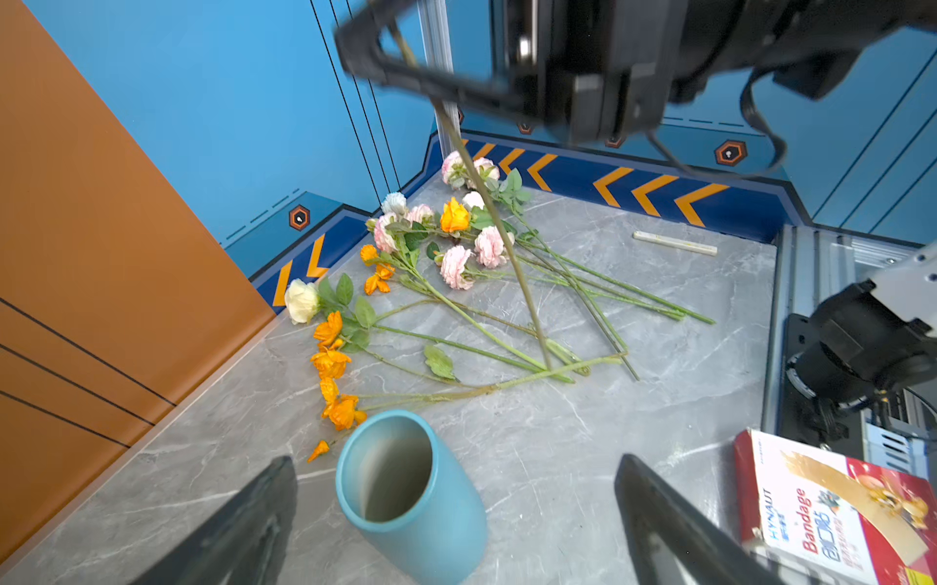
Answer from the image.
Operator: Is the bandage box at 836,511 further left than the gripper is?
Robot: No
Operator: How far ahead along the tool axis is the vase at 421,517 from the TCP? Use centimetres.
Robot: 6 cm
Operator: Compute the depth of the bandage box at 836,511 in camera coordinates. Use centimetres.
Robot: 30 cm
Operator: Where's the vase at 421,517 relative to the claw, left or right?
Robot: Left
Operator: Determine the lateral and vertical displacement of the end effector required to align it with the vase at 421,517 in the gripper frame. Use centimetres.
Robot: Left 2 cm, down 12 cm
